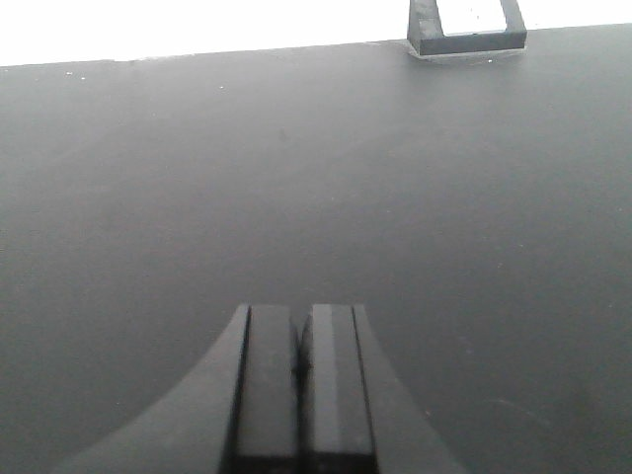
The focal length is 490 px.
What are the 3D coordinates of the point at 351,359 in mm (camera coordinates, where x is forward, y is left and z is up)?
(92, -9, -27)

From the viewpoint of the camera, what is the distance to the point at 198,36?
79.4cm

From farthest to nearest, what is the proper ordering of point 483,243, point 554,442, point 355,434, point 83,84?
point 83,84 → point 483,243 → point 554,442 → point 355,434

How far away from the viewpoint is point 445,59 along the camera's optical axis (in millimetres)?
688

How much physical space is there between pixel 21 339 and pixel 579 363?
32.7 centimetres

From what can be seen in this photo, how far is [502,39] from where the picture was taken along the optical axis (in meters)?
0.699

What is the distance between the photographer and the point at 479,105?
1.822 ft

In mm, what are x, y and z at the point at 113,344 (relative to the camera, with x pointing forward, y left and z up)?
(295, 115, -78)

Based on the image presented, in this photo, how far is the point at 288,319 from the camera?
104 mm

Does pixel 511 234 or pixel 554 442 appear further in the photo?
pixel 511 234

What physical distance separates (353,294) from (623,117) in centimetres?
42.4

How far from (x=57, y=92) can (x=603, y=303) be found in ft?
2.239

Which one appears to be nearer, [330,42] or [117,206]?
[117,206]

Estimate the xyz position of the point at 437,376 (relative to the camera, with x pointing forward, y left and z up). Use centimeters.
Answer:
(26.5, -7.2, -8.7)

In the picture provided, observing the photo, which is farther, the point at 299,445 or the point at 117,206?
the point at 117,206

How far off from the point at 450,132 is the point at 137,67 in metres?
0.483

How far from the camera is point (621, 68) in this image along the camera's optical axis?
660 mm

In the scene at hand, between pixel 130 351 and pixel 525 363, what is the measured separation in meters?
0.223

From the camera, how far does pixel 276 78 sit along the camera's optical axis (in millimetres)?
688

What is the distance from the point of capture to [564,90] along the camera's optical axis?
1.960 feet

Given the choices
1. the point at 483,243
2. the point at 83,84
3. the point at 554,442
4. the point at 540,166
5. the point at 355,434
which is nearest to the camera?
the point at 355,434

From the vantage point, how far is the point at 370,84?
0.640 metres

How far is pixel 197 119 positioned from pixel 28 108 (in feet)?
0.841
